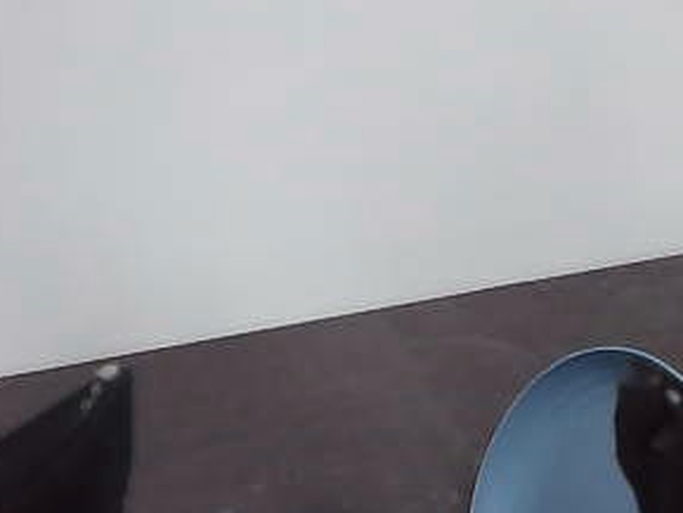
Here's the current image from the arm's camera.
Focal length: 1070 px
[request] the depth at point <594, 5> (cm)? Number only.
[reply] 91.3
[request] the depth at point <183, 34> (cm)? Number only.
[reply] 83.1
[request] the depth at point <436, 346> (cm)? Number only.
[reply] 92.4
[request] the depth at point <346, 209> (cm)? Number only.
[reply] 93.5
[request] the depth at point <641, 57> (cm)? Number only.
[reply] 94.7
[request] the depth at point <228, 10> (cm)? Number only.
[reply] 83.3
